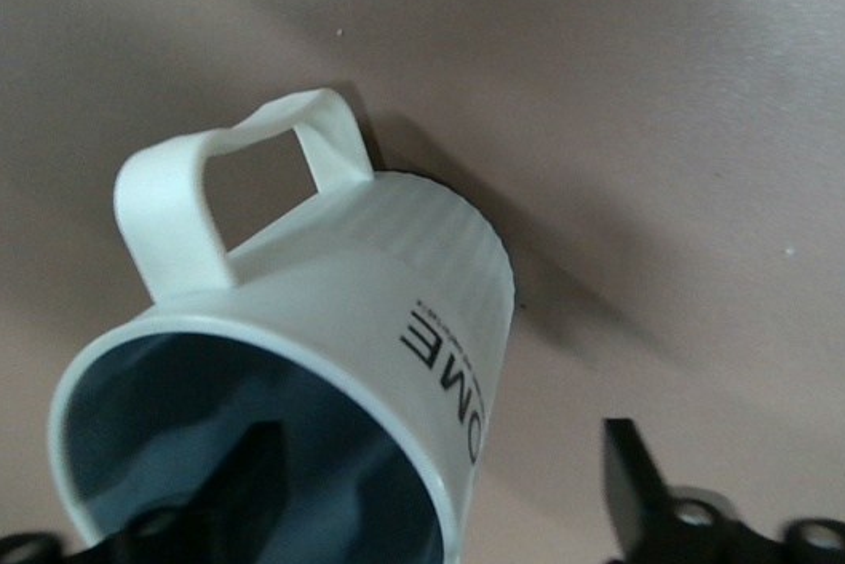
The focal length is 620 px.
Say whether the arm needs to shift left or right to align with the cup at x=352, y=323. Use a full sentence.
With respect to the fingers, the cup is located on the left.
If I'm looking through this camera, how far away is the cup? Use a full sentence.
The camera sees the cup at a depth of 4.3 inches.
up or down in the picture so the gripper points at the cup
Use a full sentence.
In the wrist camera image, pointing straight at the cup requires the gripper to move up.
